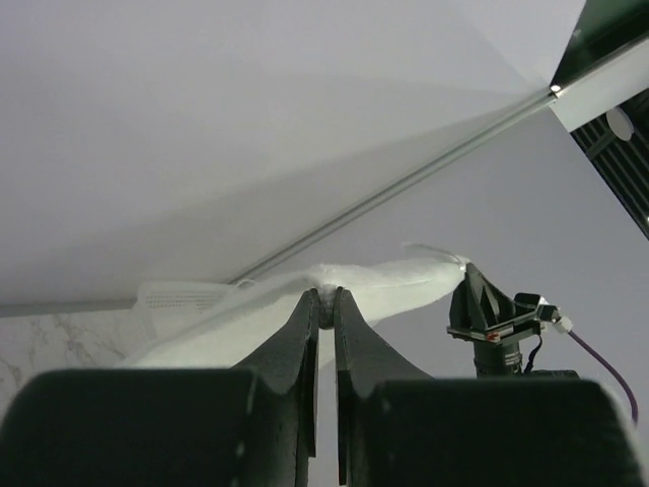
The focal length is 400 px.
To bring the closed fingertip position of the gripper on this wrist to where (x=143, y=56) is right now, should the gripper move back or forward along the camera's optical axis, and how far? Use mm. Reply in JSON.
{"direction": "forward", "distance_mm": 166}

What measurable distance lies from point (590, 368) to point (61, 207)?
0.93 m

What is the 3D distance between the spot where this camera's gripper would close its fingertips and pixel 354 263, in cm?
79.0

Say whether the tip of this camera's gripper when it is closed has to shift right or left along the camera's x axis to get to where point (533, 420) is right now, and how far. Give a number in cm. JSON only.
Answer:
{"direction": "right", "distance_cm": 1.8}

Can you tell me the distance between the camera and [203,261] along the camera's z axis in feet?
2.63

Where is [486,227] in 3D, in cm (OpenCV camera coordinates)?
(33.6, -3.7, 85.5)

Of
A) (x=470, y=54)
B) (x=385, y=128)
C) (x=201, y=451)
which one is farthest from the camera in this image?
(x=385, y=128)

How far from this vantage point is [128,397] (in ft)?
0.11

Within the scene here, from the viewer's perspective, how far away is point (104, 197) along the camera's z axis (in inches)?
17.98

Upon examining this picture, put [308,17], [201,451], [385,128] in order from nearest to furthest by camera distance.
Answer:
[201,451] → [308,17] → [385,128]

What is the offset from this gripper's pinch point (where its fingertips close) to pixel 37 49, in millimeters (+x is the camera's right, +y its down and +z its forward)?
(-200, -153, 121)

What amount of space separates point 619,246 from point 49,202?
3.089 ft

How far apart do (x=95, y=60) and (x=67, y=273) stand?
1.293 feet

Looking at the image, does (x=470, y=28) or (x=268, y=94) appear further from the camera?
(x=470, y=28)

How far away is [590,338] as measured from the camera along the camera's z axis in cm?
77.8

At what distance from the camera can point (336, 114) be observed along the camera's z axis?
0.54m

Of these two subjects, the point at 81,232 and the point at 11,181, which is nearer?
the point at 11,181

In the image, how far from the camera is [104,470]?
0.03 metres

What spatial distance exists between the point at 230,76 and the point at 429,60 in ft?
0.91

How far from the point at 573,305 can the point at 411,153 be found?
447 millimetres

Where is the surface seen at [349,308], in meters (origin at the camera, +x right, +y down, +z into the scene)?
(0.006, 0.018, 0.115)

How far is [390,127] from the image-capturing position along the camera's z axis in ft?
2.13

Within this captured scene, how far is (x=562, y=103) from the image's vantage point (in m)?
1.34

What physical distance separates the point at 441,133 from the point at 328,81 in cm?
38.4

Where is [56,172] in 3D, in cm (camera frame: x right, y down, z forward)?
(-26.7, -7.0, 38.4)

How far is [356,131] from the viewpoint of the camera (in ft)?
1.99

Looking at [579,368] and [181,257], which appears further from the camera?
[579,368]
